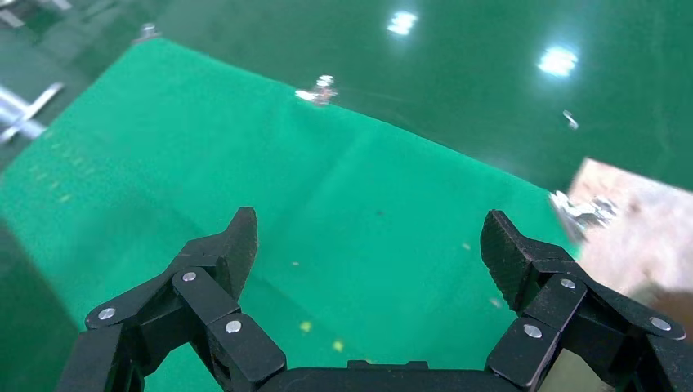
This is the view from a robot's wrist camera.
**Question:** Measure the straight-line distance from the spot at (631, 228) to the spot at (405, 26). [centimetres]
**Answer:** 50.1 cm

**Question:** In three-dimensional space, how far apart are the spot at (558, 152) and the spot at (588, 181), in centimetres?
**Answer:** 5.7 cm

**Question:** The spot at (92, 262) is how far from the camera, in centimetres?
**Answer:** 71.2 cm

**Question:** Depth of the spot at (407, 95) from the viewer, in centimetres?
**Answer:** 62.3 cm

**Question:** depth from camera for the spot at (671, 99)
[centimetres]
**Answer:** 48.3 cm

